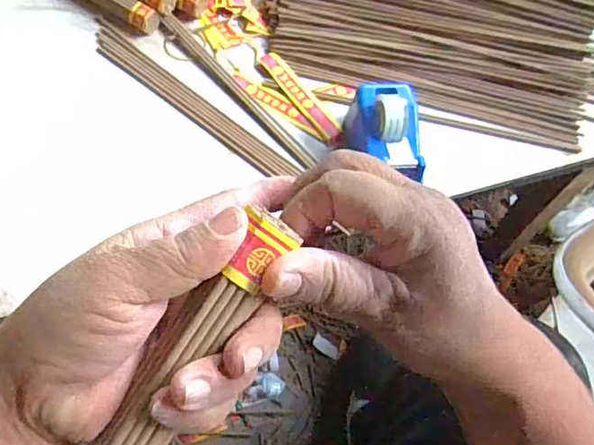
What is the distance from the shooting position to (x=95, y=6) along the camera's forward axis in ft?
1.834

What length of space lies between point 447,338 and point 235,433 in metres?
0.654

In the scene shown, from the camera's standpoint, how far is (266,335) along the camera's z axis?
0.644 ft

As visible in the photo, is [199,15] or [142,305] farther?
[199,15]

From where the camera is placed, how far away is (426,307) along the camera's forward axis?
205 mm

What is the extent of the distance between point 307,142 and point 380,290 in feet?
1.058

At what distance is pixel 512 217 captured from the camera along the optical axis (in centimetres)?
92.7

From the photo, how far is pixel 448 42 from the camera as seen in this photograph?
1.859ft

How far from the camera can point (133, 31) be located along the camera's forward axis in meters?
0.542

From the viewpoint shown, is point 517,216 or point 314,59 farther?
point 517,216

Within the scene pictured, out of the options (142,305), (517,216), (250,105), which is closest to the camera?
(142,305)

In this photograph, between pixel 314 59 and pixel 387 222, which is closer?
pixel 387 222

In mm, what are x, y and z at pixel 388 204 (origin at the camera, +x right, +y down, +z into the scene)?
(33, -7, 201)

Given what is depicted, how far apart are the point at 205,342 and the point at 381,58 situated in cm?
44.7

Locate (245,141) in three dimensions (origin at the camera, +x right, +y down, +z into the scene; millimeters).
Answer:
(-49, -75, 499)

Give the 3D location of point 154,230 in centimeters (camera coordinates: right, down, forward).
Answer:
(-5.7, 0.3, 21.1)

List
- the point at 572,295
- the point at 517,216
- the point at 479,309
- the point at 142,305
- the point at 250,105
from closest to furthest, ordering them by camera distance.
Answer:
the point at 142,305 → the point at 479,309 → the point at 250,105 → the point at 572,295 → the point at 517,216

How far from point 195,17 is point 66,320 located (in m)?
0.457

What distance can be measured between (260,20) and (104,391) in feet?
1.542

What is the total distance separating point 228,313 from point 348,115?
1.199 ft

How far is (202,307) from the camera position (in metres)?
0.193

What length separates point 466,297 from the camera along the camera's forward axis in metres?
0.205

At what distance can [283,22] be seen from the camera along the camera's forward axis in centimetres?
56.7
